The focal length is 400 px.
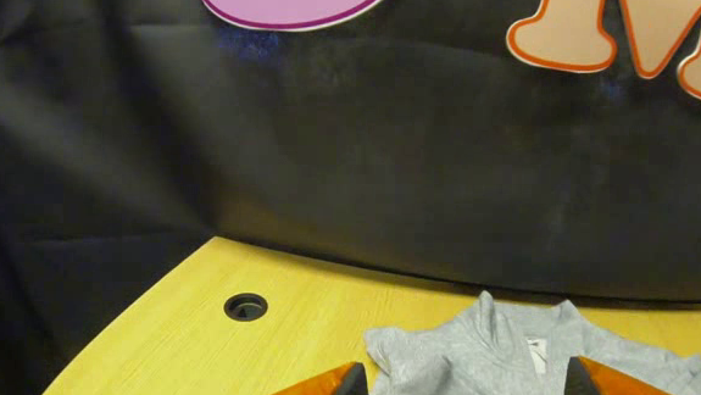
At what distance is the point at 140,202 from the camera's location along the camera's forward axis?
0.502m

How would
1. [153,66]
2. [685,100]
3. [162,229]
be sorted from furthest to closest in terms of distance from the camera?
[162,229] > [153,66] > [685,100]

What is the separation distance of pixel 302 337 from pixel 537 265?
0.918 feet

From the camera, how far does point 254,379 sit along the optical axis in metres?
0.323

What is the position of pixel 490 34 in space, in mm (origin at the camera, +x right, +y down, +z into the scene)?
(121, -176, 320)

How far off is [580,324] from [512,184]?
0.201 m

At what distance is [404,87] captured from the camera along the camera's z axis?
36.7cm

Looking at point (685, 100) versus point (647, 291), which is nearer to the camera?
point (685, 100)

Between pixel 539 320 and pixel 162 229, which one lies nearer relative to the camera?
pixel 539 320

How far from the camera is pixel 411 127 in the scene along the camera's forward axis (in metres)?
0.383

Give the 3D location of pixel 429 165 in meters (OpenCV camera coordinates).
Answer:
(0.081, -0.038, 0.395)

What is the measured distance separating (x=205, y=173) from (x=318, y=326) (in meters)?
0.256

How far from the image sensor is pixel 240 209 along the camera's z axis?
19.60 inches

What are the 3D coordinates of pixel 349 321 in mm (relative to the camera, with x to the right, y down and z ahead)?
(-7, 152, 410)

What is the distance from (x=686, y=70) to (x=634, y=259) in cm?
25.9

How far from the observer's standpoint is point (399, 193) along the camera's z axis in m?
0.419

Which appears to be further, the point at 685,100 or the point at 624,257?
the point at 624,257

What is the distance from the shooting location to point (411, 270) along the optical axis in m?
0.462

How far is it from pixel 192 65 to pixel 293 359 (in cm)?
38.0

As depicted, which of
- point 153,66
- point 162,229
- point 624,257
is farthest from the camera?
point 162,229

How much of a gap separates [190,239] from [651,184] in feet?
1.980

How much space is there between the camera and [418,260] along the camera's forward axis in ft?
1.482

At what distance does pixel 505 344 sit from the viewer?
0.357 metres
